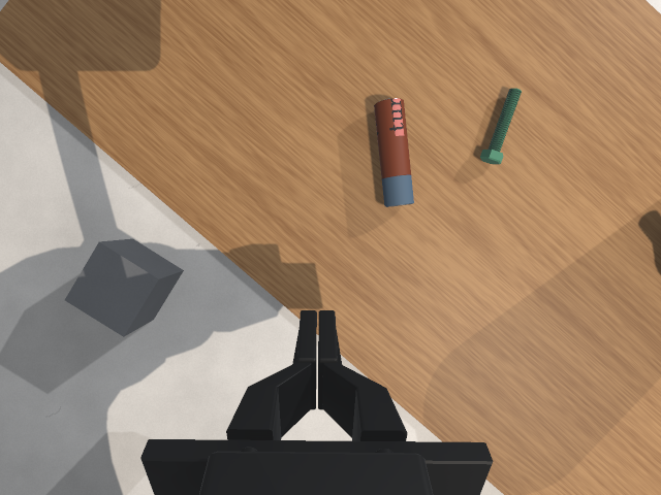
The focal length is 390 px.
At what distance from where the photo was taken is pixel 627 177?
203 mm

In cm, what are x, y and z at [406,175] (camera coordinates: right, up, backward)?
(3.6, 3.4, -18.8)

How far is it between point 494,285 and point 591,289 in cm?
4.9

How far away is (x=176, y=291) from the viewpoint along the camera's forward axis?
20.6 cm

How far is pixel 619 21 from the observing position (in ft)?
0.650

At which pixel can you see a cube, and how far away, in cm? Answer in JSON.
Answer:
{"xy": [123, 285], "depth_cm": 17.4}

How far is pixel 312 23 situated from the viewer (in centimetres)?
19.6

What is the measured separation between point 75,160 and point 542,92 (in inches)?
9.46

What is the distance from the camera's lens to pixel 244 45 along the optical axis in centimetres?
19.6

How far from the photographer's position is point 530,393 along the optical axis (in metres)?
0.210

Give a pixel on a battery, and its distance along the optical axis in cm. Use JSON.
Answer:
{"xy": [394, 152], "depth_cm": 18.6}

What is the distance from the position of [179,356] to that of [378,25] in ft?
0.653

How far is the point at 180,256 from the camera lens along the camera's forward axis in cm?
20.5

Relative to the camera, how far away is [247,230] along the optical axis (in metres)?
0.202

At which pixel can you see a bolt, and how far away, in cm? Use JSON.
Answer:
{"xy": [501, 128], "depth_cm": 19.4}

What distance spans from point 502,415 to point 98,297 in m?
0.209

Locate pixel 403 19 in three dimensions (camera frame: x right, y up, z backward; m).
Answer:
(0.036, 0.113, -0.196)
